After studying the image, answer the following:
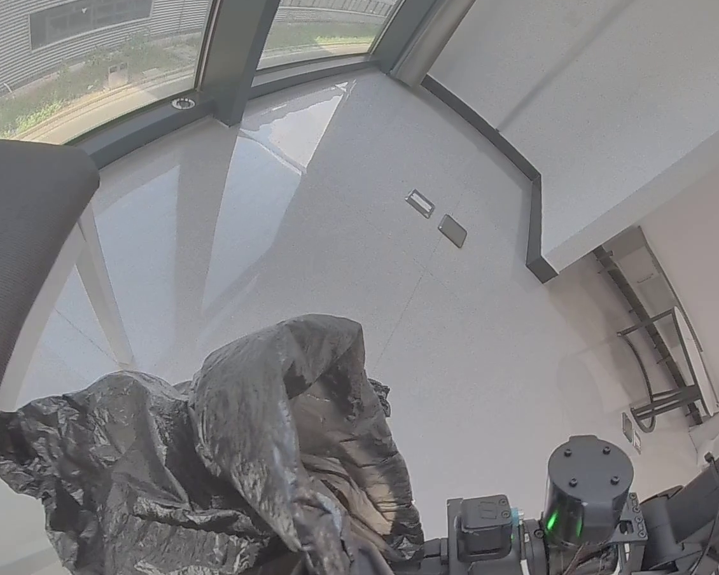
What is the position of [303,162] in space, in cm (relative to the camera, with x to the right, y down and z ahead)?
(-18.2, -42.7, 110.3)

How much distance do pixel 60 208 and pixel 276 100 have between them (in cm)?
127.5

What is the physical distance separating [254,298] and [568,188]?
1.861 metres

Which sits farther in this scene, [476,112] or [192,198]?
[476,112]

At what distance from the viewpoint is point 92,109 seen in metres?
0.661

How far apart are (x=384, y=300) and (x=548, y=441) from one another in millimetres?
779

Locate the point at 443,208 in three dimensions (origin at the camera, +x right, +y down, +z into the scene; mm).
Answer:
(349, -339, 1395)

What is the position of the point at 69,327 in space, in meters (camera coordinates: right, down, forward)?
(-0.563, 0.045, 0.499)

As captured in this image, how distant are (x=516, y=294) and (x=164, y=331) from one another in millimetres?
1305

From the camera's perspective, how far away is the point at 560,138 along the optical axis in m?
2.110

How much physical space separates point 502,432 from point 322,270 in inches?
28.22

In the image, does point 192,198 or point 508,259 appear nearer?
point 192,198

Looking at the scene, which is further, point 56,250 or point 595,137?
point 595,137

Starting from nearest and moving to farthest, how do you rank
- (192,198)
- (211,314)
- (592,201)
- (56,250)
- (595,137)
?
1. (56,250)
2. (211,314)
3. (192,198)
4. (592,201)
5. (595,137)

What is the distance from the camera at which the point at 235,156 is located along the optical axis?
0.971m

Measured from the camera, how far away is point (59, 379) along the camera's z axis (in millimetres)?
440

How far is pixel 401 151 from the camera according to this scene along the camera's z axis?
4.915 feet

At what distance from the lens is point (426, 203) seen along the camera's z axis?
4.417 feet

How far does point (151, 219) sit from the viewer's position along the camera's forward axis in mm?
717

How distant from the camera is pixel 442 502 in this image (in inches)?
26.80

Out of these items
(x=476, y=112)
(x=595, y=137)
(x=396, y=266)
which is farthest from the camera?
(x=476, y=112)

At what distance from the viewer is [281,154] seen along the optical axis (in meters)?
1.073

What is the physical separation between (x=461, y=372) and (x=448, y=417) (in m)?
0.160
